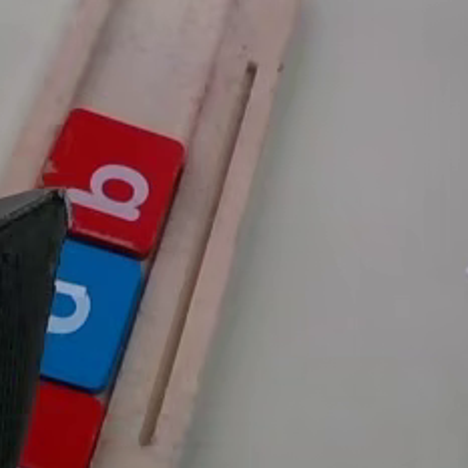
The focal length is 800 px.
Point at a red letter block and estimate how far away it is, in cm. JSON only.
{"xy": [115, 167], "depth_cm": 19.6}
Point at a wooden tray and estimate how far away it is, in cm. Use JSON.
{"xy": [173, 47], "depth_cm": 21.8}
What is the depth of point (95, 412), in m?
0.171
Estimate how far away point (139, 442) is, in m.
0.173
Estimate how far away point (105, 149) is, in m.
0.197
